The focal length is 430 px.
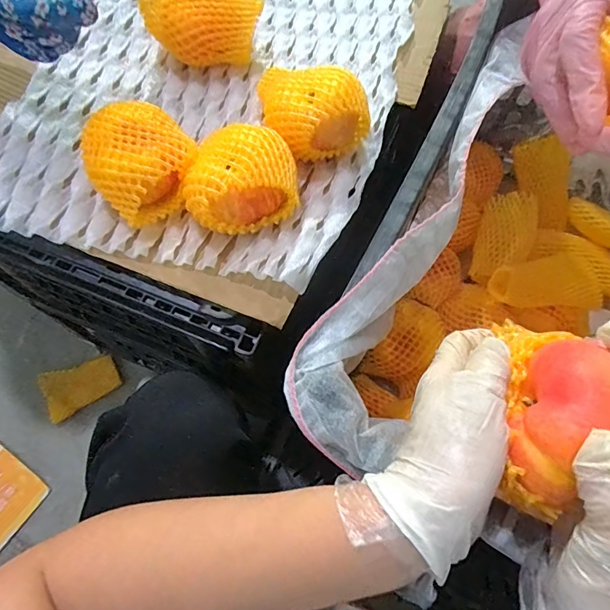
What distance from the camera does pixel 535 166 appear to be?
554mm

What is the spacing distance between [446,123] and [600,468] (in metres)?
0.29

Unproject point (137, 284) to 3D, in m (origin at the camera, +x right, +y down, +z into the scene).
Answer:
(-0.141, -0.017, 0.361)

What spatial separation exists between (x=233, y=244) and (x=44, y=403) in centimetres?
61.9

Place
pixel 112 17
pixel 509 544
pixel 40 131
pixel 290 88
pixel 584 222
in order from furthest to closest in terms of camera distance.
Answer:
pixel 584 222 > pixel 112 17 > pixel 40 131 > pixel 290 88 > pixel 509 544

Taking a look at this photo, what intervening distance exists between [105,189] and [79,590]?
277 millimetres

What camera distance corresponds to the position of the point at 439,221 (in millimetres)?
321

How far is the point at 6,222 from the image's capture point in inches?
14.43

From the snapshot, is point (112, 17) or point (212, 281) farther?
point (112, 17)

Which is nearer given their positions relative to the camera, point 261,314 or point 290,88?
point 261,314

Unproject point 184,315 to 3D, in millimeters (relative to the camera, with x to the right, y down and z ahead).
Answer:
(-99, 9, 353)

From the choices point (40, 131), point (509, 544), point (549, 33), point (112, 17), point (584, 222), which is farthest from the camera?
point (584, 222)

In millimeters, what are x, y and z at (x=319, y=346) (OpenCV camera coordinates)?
(9, 28, 286)

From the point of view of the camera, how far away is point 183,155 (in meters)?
0.35

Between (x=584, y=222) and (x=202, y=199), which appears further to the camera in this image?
(x=584, y=222)

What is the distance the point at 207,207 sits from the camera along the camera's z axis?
32.5cm

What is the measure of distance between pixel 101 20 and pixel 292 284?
1.344ft

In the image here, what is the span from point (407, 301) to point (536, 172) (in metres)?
0.24

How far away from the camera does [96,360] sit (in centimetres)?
79.8

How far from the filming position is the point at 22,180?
38.4 cm

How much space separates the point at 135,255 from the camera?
1.168 feet

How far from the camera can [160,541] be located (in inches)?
9.26

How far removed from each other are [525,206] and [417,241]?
30.4 centimetres
